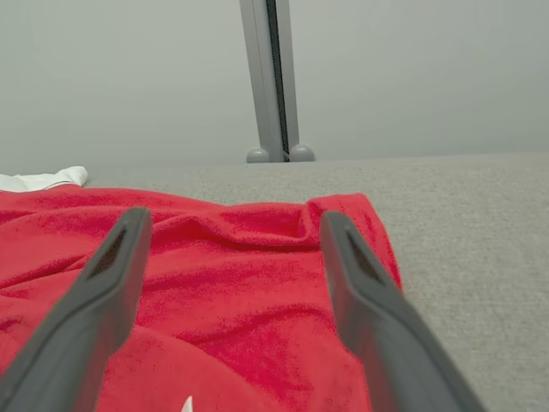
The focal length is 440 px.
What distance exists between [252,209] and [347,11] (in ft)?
1.40

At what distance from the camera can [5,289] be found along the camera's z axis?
9.12 inches

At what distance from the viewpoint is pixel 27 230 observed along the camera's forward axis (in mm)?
278

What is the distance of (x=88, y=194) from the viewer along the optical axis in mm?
315

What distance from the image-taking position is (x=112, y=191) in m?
0.32

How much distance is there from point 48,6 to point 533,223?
668 mm

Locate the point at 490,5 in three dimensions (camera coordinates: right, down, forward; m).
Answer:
(0.263, -0.245, 0.542)

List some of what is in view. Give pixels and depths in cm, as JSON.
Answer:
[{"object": "garment", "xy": [226, 301], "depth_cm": 21.2}]

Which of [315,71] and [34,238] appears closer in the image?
[34,238]

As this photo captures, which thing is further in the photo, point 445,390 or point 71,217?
point 71,217

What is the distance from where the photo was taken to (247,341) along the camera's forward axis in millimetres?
198

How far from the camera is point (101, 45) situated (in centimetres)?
62.9

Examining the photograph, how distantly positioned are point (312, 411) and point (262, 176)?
23.3 centimetres

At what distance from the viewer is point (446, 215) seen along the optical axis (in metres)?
0.29

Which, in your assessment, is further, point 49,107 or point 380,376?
point 49,107

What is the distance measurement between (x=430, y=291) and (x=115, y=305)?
0.20 metres

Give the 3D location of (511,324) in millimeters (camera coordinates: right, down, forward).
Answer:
(113, 57, 215)

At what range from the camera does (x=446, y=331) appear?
0.21 m
